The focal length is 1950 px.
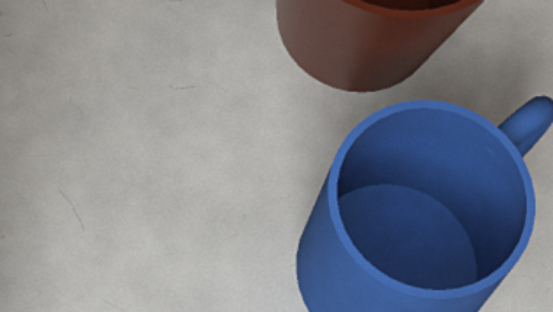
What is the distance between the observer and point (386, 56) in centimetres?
71.6

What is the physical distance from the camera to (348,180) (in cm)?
72.9

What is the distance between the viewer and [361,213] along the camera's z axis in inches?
29.35

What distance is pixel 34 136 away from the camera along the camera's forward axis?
744 millimetres

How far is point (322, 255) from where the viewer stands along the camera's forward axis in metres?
0.686

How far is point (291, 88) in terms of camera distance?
764mm

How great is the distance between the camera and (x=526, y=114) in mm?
692

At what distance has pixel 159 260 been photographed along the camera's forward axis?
2.406 feet

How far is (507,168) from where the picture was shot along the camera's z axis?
0.684 m
